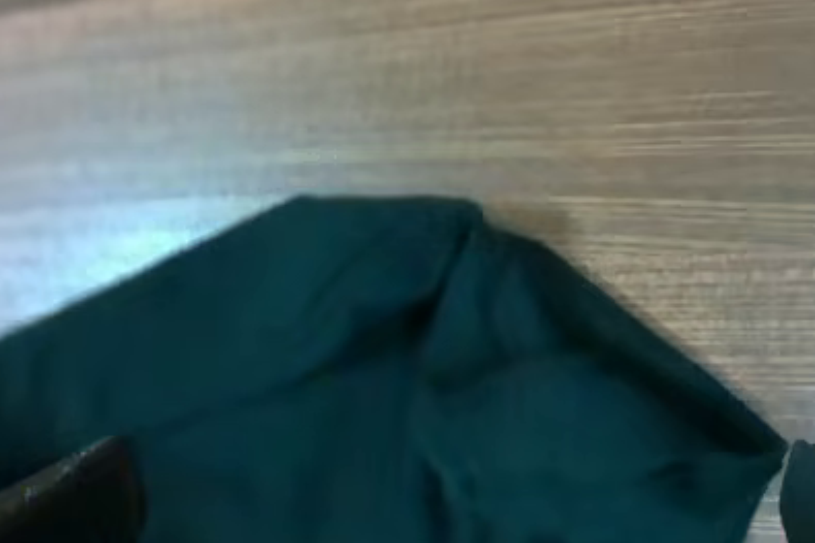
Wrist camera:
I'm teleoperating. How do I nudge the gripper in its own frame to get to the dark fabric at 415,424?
Left 2.2cm; down 9.2cm; forward 11.6cm.
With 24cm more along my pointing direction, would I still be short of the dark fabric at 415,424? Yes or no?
No.
